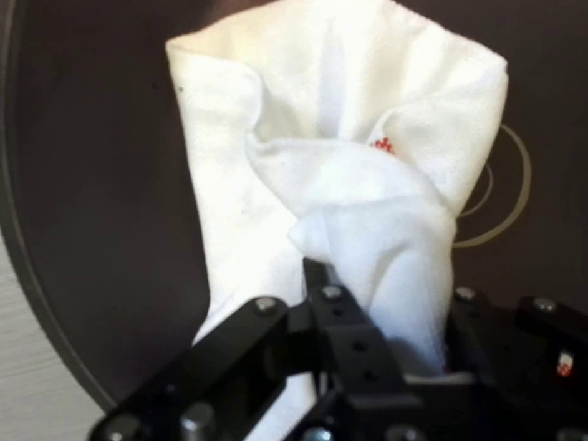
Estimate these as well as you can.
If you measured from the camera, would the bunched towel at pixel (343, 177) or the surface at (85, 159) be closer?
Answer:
the bunched towel at pixel (343, 177)
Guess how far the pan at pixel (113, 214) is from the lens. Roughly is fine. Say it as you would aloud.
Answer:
twenty centimetres
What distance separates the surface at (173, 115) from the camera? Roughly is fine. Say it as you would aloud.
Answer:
nineteen centimetres
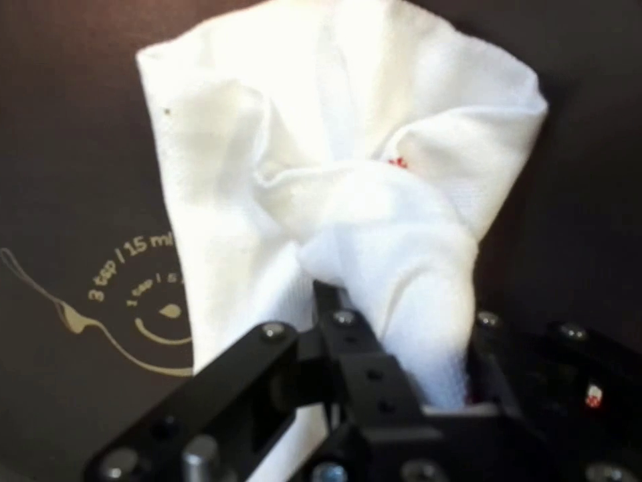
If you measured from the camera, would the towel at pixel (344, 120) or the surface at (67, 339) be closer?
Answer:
the towel at pixel (344, 120)
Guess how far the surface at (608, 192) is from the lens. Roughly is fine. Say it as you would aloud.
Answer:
eighteen centimetres
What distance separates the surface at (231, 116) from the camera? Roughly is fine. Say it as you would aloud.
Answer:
fifteen centimetres
